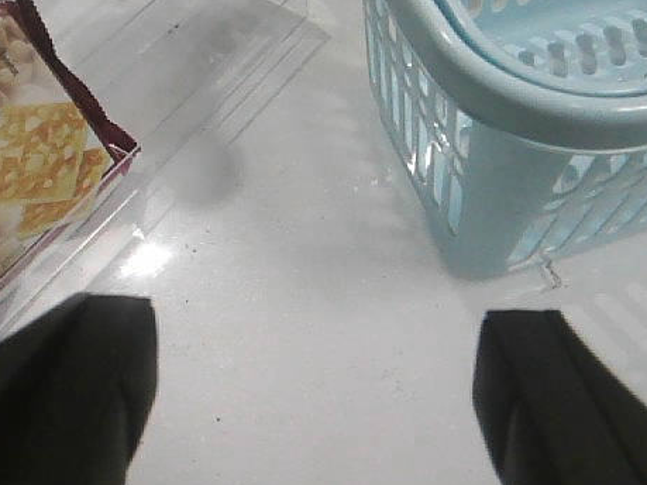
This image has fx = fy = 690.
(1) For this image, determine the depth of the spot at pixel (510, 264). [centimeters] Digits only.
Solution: 37.4
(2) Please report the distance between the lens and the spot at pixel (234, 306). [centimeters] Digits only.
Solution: 38.4
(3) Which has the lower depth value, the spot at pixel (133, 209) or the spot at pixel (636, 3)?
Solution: spot at pixel (133, 209)
